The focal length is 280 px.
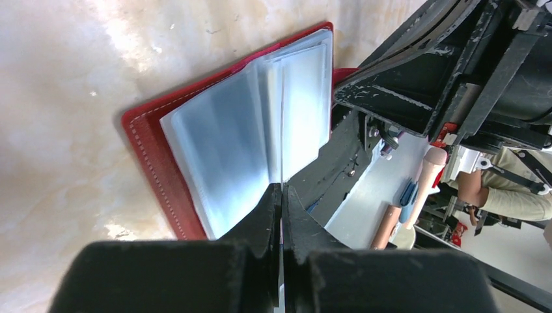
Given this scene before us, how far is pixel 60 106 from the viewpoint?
0.099 metres

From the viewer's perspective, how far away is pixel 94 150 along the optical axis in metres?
0.113

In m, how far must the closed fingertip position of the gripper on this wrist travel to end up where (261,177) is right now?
0.044

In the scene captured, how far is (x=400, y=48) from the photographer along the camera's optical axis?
0.673ft

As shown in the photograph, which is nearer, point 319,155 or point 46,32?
point 46,32

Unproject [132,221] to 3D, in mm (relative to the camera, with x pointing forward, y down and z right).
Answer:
(137, 32, -73)

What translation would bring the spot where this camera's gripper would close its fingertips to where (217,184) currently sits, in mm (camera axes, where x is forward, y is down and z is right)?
(10, -4, -36)

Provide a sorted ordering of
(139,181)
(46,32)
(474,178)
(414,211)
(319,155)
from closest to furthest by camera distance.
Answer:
(46,32) → (139,181) → (319,155) → (414,211) → (474,178)

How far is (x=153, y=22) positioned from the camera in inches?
4.47

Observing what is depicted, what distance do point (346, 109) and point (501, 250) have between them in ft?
17.859

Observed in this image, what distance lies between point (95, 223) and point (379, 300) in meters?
0.133

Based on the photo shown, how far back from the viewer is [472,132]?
0.185 meters

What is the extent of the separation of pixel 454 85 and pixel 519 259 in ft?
17.959

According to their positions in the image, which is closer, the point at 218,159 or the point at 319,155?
the point at 218,159

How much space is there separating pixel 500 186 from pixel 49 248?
5.104ft

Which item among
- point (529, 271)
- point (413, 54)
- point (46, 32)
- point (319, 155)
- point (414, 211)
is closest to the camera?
point (46, 32)

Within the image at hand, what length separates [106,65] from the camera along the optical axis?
106 millimetres

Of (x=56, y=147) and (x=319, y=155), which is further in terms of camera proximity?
(x=319, y=155)

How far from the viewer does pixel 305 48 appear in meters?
0.184

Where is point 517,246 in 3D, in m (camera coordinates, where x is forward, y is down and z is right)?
(4.243, 1.366, 3.611)

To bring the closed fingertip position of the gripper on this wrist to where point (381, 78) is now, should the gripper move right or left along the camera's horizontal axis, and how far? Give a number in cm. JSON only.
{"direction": "right", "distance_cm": 7.5}

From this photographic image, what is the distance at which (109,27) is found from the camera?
10.2cm

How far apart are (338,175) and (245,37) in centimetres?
19.5

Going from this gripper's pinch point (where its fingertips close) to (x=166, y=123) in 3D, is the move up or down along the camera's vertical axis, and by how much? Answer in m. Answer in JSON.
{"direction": "up", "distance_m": 0.034}

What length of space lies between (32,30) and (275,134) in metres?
0.127

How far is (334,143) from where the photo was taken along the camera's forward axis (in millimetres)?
281

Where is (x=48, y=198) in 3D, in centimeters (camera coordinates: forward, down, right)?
(10.6, 1.6, -8.9)
